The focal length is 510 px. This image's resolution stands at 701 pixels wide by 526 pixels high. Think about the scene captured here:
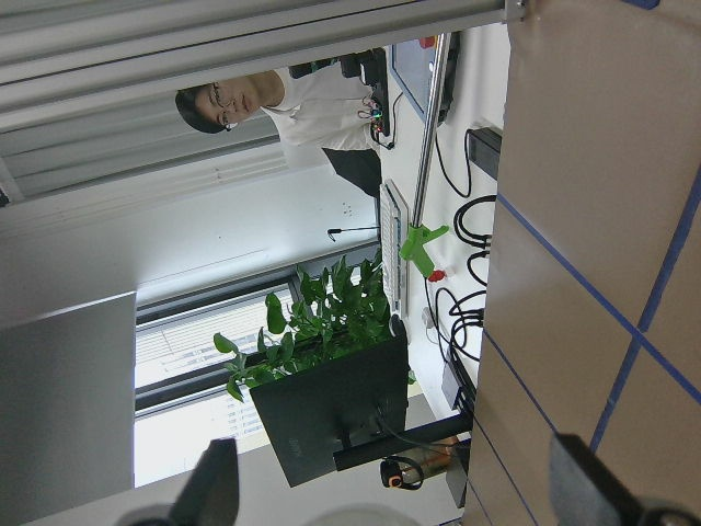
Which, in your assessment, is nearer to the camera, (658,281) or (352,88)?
(658,281)

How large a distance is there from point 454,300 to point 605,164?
0.680 m

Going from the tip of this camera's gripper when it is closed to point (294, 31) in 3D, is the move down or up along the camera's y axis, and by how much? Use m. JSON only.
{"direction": "up", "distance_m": 0.238}

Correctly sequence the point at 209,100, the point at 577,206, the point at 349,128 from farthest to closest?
the point at 349,128 > the point at 209,100 > the point at 577,206

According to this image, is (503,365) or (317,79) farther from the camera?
(317,79)

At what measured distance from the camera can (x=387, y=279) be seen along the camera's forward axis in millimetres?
1489

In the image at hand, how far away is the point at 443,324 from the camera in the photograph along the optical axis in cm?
119.2

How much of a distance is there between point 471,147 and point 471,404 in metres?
0.604

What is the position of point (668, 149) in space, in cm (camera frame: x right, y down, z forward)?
(21.8, -7.8, 35.0)

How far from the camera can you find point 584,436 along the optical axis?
0.565 m

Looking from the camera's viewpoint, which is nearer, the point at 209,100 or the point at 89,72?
the point at 89,72

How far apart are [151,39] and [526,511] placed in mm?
814

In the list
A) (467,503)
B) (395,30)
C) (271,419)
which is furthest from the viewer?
(467,503)

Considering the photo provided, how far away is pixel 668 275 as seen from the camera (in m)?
0.382

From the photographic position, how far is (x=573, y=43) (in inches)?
16.15

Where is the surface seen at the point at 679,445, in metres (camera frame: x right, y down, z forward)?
(0.271, 0.151, 0.420)

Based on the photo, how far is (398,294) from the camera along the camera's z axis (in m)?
1.435

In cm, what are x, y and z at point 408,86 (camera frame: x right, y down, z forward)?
(9.9, -31.9, 91.8)

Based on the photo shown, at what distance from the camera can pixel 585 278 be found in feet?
1.603

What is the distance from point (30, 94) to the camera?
369 mm

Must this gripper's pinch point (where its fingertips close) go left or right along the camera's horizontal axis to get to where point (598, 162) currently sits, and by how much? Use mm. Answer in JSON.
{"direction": "right", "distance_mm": 192}

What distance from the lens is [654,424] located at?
44.4 cm

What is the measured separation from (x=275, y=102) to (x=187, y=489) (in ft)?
5.052

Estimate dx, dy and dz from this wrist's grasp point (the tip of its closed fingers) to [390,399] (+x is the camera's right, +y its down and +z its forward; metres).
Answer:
(0.069, 0.236, 0.939)

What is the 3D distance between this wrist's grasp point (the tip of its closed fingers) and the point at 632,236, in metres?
0.335

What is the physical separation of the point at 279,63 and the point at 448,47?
37.5 centimetres

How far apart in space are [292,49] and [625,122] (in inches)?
10.30
